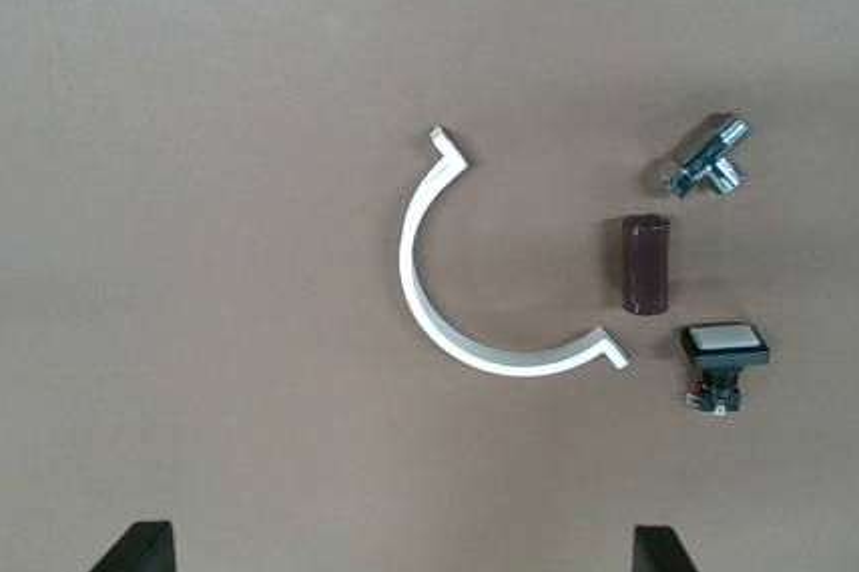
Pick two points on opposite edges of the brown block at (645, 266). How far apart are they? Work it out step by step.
Actual size ≈ 6.6 cm
Opposite edges: (645, 215), (645, 316)
Size in pixels = 316 − 215 = 101 px
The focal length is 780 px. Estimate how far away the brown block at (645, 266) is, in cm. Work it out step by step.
Depth = focal length × actual size / size in pixels = 780 × 6.6 / 101 = 51.0 cm
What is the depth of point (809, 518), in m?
0.592
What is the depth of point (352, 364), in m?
0.549
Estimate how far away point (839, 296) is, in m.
0.532
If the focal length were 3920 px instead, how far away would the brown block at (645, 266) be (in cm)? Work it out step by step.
Depth = focal length × actual size / size in pixels = 3920 × 6.6 / 101 = 256.2 cm
